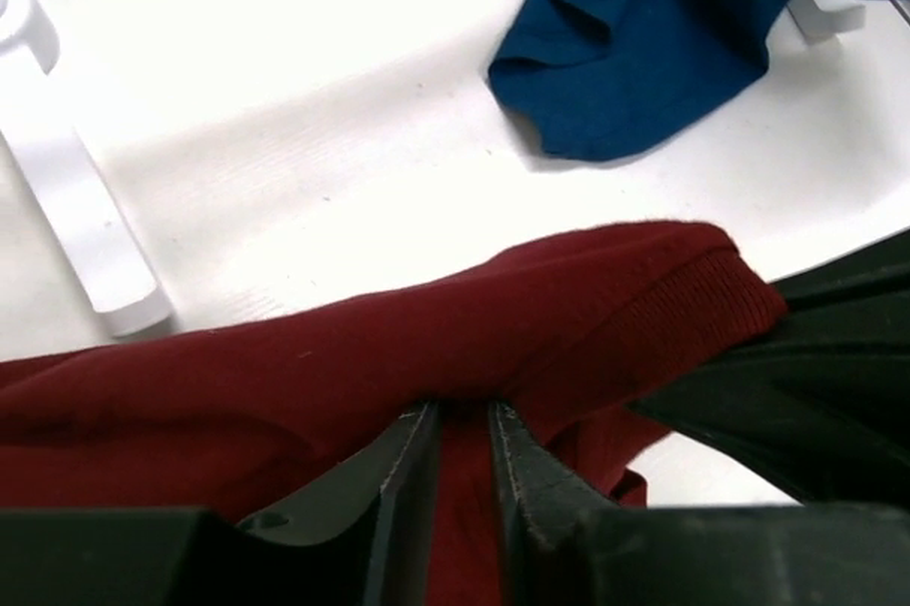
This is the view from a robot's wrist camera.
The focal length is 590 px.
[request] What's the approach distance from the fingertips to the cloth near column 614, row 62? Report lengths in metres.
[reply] Looking down the gripper's axis, the fingertips are behind the cloth near column 614, row 62 by 0.293 m.
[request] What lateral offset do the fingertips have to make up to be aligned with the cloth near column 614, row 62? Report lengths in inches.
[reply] The left-right offset of the cloth near column 614, row 62 with respect to the end effector is 3.6 in right.
